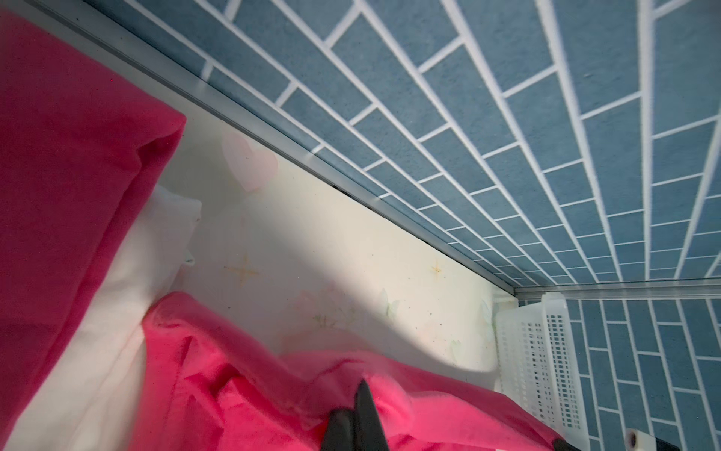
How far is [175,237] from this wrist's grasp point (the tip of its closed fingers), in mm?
130

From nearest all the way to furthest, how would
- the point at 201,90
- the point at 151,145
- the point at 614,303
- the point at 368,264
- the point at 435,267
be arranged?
1. the point at 151,145
2. the point at 201,90
3. the point at 368,264
4. the point at 435,267
5. the point at 614,303

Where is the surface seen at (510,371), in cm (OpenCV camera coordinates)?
(34.4, 25.6, 54.5)

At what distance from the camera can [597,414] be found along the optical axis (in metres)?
0.597

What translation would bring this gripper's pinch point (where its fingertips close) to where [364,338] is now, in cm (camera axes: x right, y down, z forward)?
(1.6, 5.7, 21.2)

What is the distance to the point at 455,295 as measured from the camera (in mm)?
486

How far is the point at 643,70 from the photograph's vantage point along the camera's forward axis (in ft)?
0.568

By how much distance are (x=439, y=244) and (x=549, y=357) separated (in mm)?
279

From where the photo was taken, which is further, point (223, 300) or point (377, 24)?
point (223, 300)

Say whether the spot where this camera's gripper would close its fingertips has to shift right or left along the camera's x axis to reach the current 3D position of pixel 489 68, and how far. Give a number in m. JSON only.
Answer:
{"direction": "right", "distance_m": 0.102}

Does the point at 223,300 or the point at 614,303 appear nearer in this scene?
the point at 223,300

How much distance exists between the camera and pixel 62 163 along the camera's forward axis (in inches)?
4.04

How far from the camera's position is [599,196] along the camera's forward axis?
0.307 meters

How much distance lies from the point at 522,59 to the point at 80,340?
30.8cm

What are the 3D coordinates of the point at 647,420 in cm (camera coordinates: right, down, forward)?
(64.7, 35.6, 54.8)

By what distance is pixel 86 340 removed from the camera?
12.6cm

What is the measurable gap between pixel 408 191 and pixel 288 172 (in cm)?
17.4

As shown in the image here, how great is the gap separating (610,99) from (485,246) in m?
0.341

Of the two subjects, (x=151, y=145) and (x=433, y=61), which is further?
(x=433, y=61)

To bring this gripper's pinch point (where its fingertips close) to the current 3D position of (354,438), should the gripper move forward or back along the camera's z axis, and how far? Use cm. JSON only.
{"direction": "back", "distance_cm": 2.7}

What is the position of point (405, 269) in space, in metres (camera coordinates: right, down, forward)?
(0.082, 0.038, 0.386)

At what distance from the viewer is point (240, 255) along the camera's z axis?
0.218 meters

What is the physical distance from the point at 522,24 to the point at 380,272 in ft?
0.843

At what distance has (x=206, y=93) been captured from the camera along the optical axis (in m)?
0.226

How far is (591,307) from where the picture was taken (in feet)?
2.147

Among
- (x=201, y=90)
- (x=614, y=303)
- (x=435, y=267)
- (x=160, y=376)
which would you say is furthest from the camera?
(x=614, y=303)

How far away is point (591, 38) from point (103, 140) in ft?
0.906
